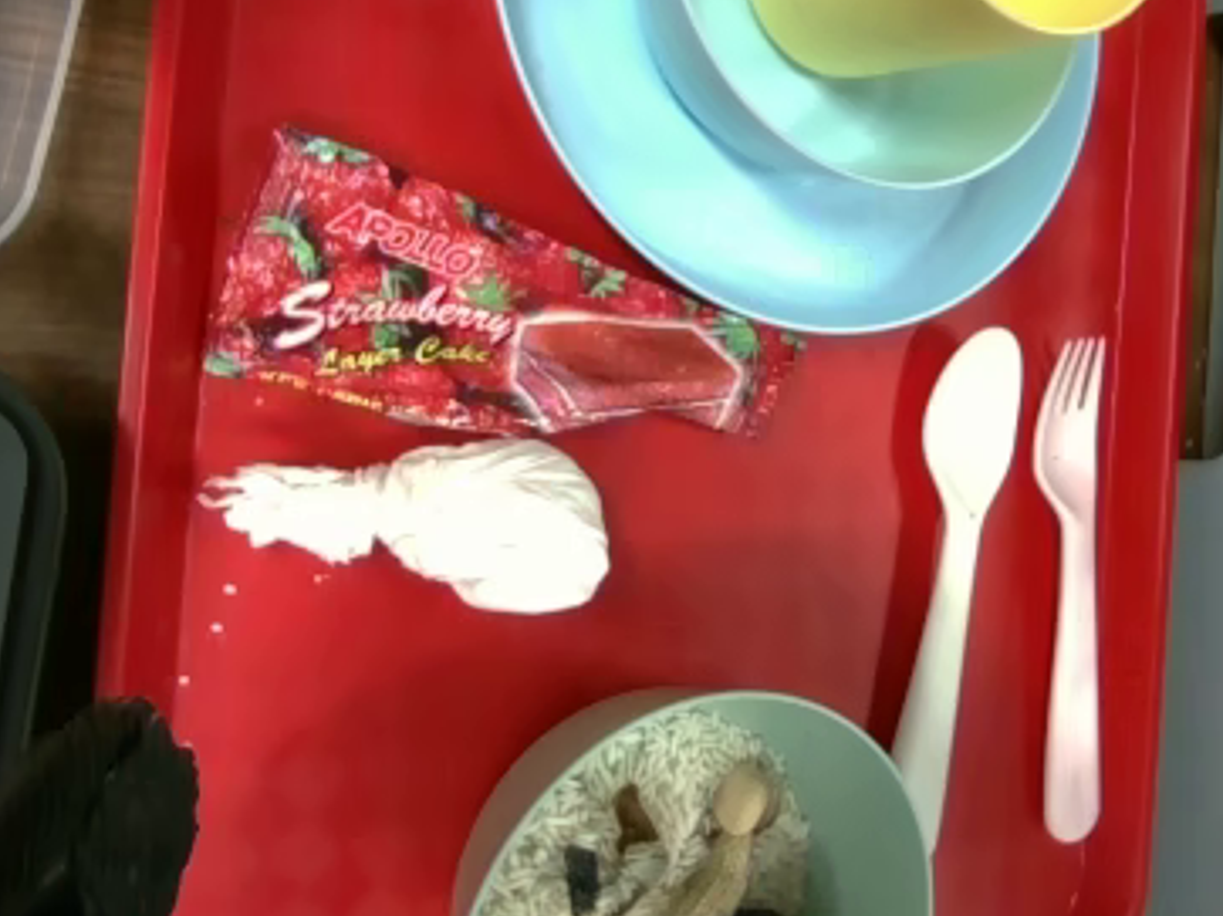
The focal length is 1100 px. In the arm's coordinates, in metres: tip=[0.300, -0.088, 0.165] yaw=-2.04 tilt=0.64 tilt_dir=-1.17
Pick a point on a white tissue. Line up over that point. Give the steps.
White tissue: pixel (484, 512)
Going straight down, the gripper lands at: (395, 533)
Error right in the picture: about 0.017 m
Error up in the picture: about 0.005 m
Picture right, in the arm's axes = (cos(yaw), sin(yaw)) = (cos(-2.04), sin(-2.04)) = (-0.452, -0.892)
Picture up, in the arm's axes = (-sin(yaw), cos(yaw)) = (0.892, -0.452)
Move = error right * picture right + error up * picture up = 0.017 * (-0.452, -0.892) + 0.005 * (0.892, -0.452) = (-0.003, -0.017) m
New position = tip + move = (0.300, -0.088) + (-0.003, -0.017) = (0.297, -0.105) m
Distance to move = sqrt((-0.003)^2 + (-0.017)^2) = 0.017 m
Lined up already (within 0.02 m)? 0.017 < 0.02, so yes
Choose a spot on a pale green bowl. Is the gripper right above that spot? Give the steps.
Pale green bowl: pixel (866, 900)
Going straight down, the gripper lands at: (395, 533)
Error right in the picture: about 0.118 m
Error up in the picture: about -0.098 m
Picture right, in the arm's axes = (cos(yaw), sin(yaw)) = (cos(-2.04), sin(-2.04)) = (-0.452, -0.892)
Picture up, in the arm's axes = (-sin(yaw), cos(yaw)) = (0.892, -0.452)
Move = error right * picture right + error up * picture up = 0.118 * (-0.452, -0.892) + (-0.098) * (0.892, -0.452) = (-0.141, -0.061) m
New position = tip + move = (0.300, -0.088) + (-0.141, -0.061) = (0.159, -0.149) m
Distance to move = sqrt((-0.141)^2 + (-0.061)^2) = 0.154 m
Lined up (within 0.02 m)? 0.154 >= 0.02, so no
